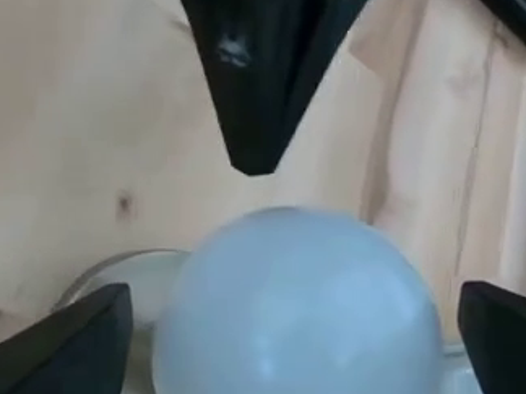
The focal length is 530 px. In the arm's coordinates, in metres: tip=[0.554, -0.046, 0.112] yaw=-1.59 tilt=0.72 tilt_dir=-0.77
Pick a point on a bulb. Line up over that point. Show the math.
Bulb: at (299, 341)
Spot straight below the gripper: (295, 296)
Error right in the image ≈ -0.007 m
Error up in the image ≈ -0.007 m
Image right, in the arm's axes = (cos(yaw), sin(yaw)) = (cos(-1.59), sin(-1.59)) = (-0.019, -1.000)
Image up, in the arm's axes = (-sin(yaw), cos(yaw)) = (1.000, -0.019)
Move = error right × image right + error up × image up = -0.007 × (-0.019, -1.000) + (-0.007) × (1.000, -0.019) = (-0.007, 0.007) m
New position = tip + move = (0.554, -0.046) + (-0.007, 0.007) = (0.547, -0.039) m
Length of the move = √((-0.007)² + 0.007²) = 0.010 m
Lined up before the move (within 0.02 m)? 0.010 < 0.02, so yes
